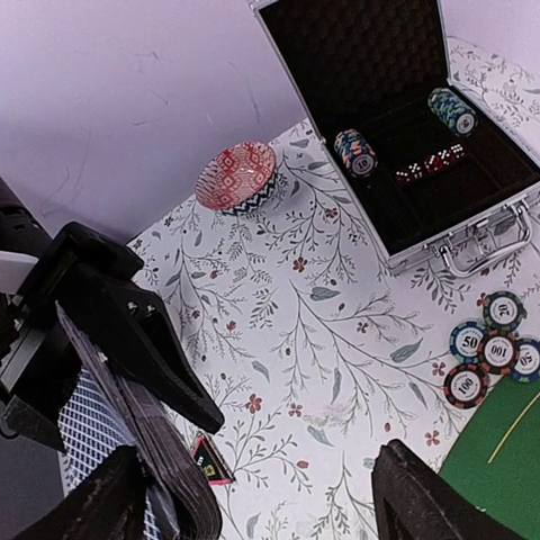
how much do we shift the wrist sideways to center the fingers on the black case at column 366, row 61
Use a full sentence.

Seen from the wrist camera, the black case is offset from the fingertips by 0.132m right.

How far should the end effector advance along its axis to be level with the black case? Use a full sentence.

In the pointing direction, the distance still to close between the jaws and the black case is 0.397m.

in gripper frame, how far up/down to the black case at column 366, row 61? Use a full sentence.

The up/down offset of the black case at column 366, row 61 from the tool axis, in the tool frame, is 0.140m up.

